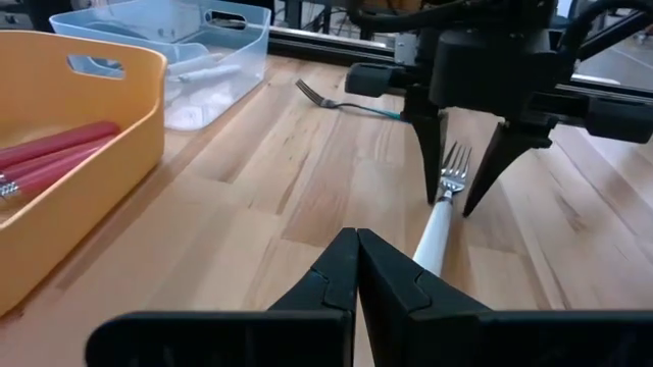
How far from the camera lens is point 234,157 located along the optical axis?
287 millimetres

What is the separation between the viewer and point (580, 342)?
36 mm

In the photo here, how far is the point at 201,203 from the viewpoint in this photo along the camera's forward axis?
236mm

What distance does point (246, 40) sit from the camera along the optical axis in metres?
0.467

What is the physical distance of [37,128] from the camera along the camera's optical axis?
272mm

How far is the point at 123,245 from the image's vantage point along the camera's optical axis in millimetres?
199

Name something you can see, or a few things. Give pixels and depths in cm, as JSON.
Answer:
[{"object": "white fork", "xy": [441, 210], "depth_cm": 24.8}]

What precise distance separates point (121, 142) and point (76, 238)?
2.40 inches

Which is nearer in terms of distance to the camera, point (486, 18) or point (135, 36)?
point (486, 18)

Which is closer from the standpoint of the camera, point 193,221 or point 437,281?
point 437,281

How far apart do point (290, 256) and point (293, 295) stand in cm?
14.6

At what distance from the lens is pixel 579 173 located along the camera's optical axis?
0.327 meters

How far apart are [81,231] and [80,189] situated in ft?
0.094

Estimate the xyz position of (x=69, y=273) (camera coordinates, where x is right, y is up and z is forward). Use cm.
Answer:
(-14.2, -4.8, 18.0)

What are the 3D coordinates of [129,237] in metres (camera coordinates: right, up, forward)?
(-0.124, -0.032, 0.204)

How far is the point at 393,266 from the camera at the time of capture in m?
0.076

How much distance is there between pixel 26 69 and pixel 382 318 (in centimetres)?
32.8

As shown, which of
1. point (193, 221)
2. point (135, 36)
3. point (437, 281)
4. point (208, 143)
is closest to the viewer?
point (437, 281)
